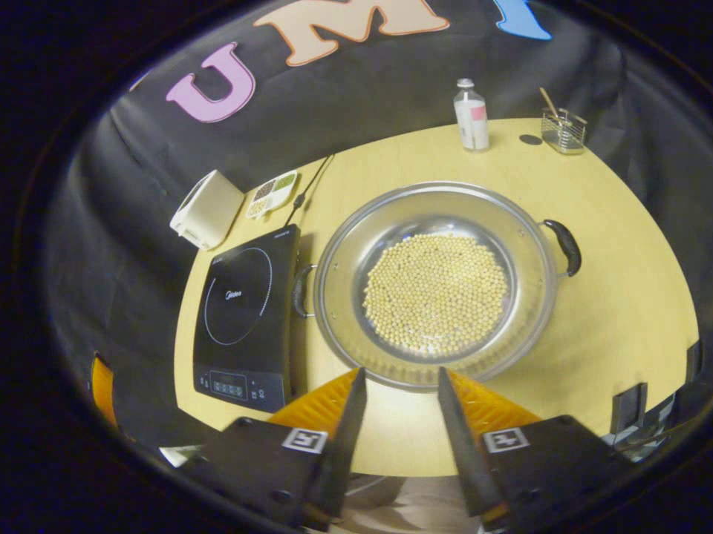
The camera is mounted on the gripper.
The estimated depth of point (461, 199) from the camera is 0.30 m.
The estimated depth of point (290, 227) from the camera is 0.45 m.
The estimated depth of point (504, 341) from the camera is 0.22 m.
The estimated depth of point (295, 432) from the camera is 0.07 m.
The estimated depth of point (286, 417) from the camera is 0.08 m.
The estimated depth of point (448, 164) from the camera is 0.44 m.
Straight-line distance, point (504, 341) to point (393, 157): 0.51 m.
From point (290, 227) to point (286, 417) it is 0.41 m.
